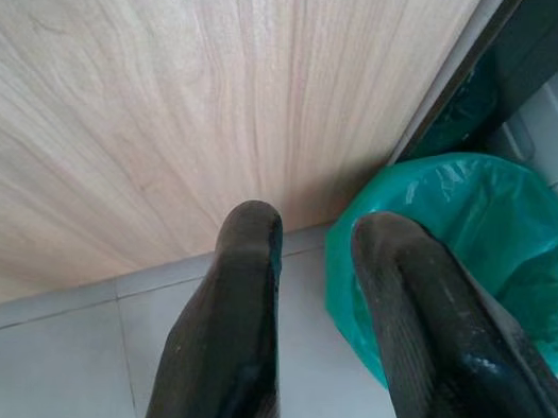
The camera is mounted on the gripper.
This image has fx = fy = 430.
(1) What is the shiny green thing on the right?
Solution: It is an open plastic bag, which looks like a bin liner.
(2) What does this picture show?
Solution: Two dark gripper fingers reach down over a pale tiled floor, next to a light wood-grain panel and a green plastic bag that is hanging open.
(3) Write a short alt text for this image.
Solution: A gripper's view of a wood-grain panel and an open green bag above a tiled floor.
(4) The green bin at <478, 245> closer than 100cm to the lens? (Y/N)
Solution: Y
